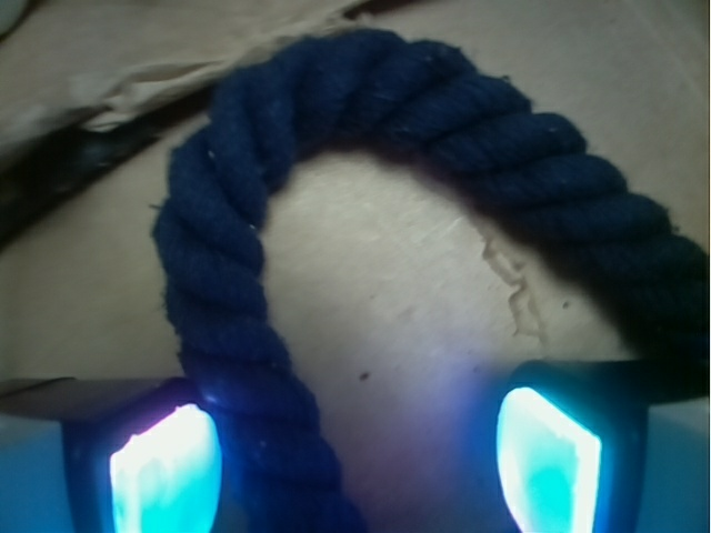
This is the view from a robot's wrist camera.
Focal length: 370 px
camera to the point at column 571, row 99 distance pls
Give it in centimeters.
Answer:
7.1
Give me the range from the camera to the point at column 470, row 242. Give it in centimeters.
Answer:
7.1
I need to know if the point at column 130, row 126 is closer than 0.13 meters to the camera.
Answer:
yes
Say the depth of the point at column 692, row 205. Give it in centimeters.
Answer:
6.9
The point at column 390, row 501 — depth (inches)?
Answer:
2.7
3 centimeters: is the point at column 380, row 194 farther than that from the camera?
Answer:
yes
